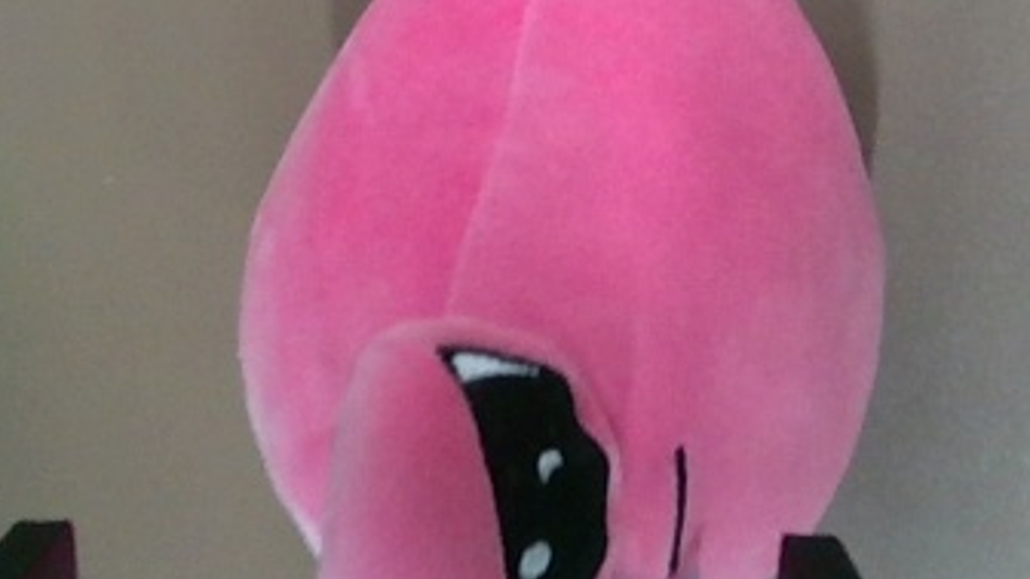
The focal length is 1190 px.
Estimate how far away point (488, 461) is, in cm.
17.4
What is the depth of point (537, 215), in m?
0.209
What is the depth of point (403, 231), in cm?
21.4
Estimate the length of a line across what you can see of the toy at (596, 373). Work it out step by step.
True span ≈ 13.4 cm
Opposite edges: (261, 449), (880, 310)
Apparent span = √((880 - 261)² + (449 - 310)²) = 634 px
